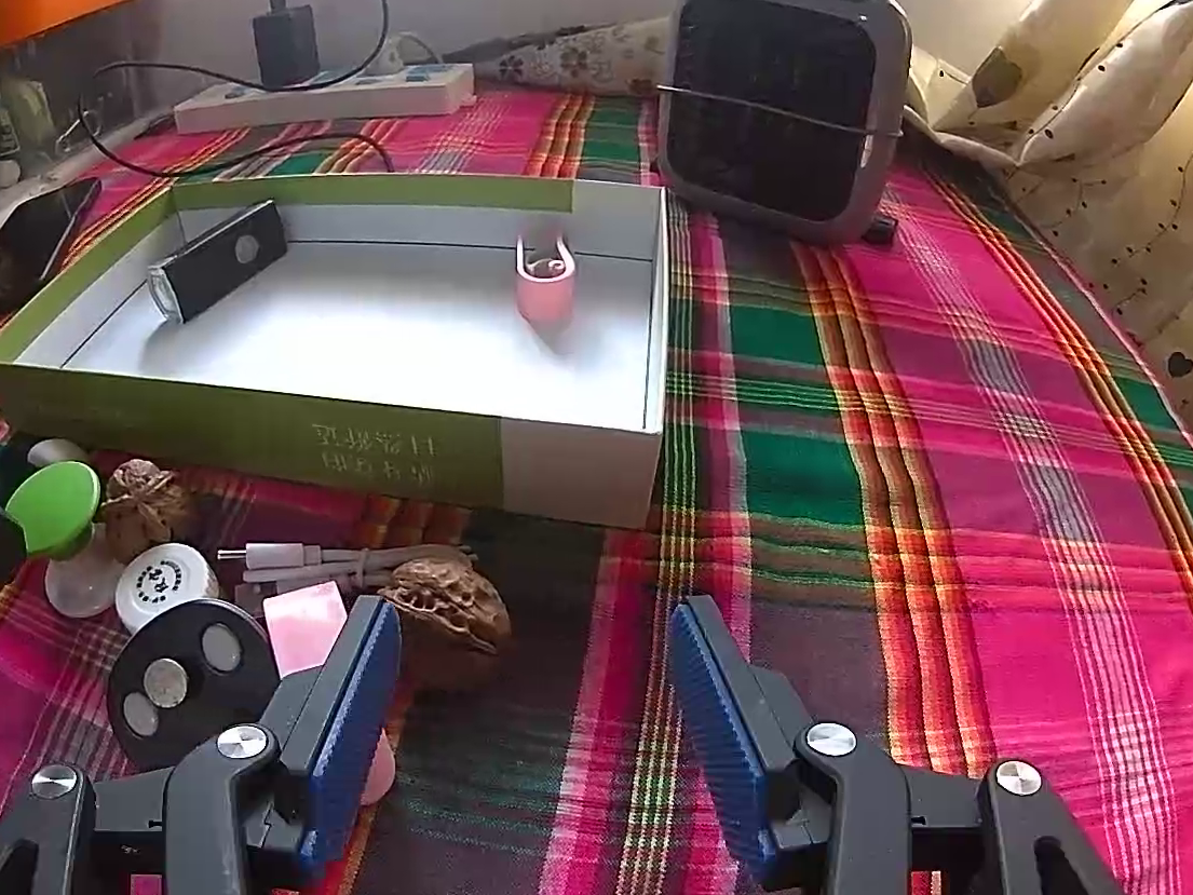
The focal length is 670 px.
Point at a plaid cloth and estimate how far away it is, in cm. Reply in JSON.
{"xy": [932, 488], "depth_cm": 18.3}
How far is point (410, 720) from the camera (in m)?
0.138
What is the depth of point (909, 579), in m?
0.160
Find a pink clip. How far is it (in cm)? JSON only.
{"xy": [542, 279], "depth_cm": 25.0}
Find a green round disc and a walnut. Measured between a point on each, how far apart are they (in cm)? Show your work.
Green round disc: pixel (56, 503), depth ≈ 14.3 cm
Walnut: pixel (452, 610), depth ≈ 13.5 cm
Offset in the image plane ≈ 11.1 cm
Depth offset = 14.3 − 13.5 = 0.8 cm
Distance = √(offset in the image plane² + depth offset²) = √(11.1² + 0.8²) = 11.1 cm
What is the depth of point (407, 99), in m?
0.439
